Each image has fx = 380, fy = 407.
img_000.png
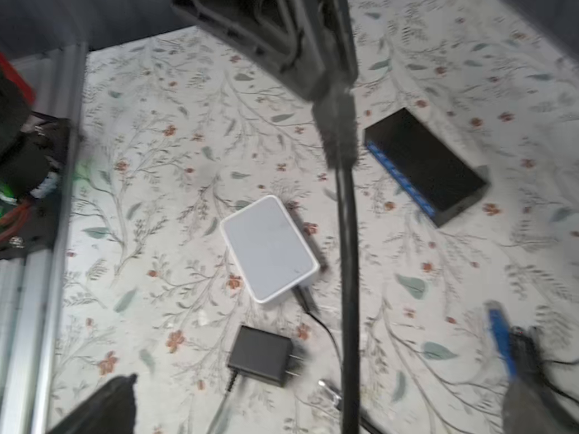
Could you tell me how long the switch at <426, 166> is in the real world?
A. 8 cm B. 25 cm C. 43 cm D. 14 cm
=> D
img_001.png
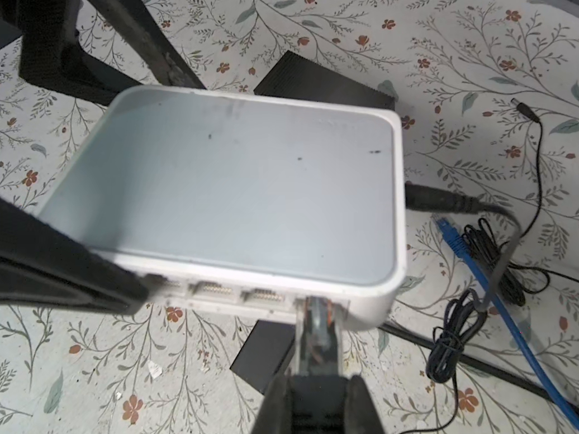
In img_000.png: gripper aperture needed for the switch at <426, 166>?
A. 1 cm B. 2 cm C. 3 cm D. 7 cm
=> D
